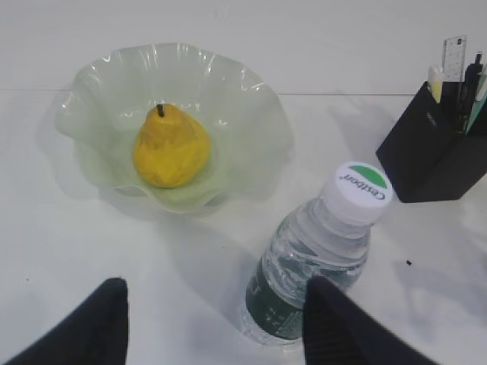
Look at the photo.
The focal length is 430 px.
If motion from the bottle at column 321, row 239's position to the yellow pear's position continued one more equal step, would it end up to the right or left of the yellow pear? Answer: Left.
Between the claim that the bottle at column 321, row 239 is further left than the yellow pear and the claim that the yellow pear is further left than the bottle at column 321, row 239, which is mistaken, the second claim or the first claim? Answer: The first claim.
Considering only the bottle at column 321, row 239 and the yellow pear, is the bottle at column 321, row 239 in the foreground or the background? Answer: The foreground.
Was the camera aimed too far left to have the pen holder at column 431, row 161 centred? Answer: Yes.
Turn the image a quarter turn anticlockwise: which of the bottle at column 321, row 239 or the yellow pear is then nearer the left-hand edge? Answer: The yellow pear.
